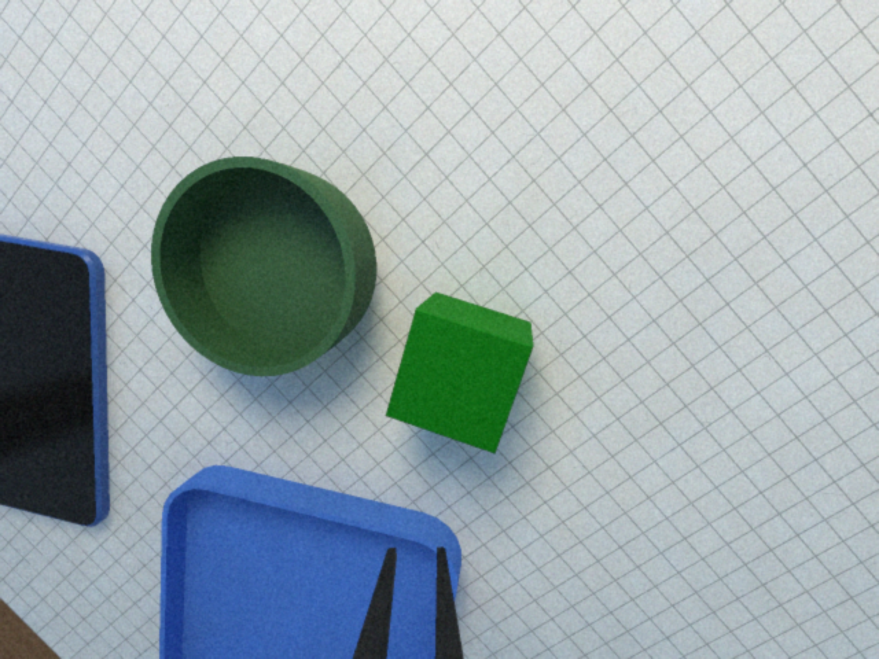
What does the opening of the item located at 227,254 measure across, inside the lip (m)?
0.075 m

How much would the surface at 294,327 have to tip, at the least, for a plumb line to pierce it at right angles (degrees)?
0 deg

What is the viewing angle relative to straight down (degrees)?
15 deg

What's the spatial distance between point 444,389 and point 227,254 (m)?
0.114 m

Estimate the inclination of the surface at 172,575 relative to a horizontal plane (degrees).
88 deg

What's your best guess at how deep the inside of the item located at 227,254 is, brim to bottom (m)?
0.024 m

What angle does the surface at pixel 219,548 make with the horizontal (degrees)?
0 deg

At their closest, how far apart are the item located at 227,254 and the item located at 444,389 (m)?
0.025 m

